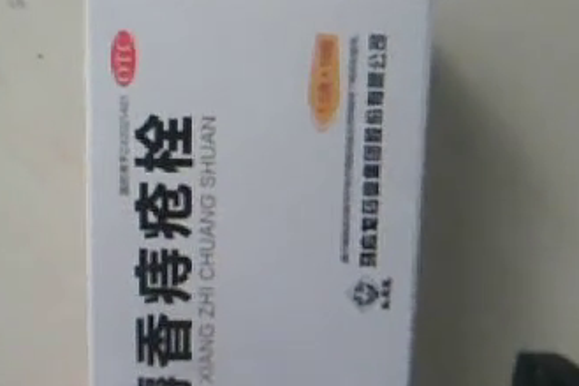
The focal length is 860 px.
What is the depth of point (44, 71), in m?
0.173
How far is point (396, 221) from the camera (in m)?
0.150
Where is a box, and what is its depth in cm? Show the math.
Location: (256, 108)
Edges: (90, 310), (412, 310)
Span in pixels = 412 - 90 = 322 px
Actual span ≈ 5.6 cm
Distance = focal length × actual span / span in pixels = 860 × 5.6 / 322 = 15.0 cm
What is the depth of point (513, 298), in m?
0.187
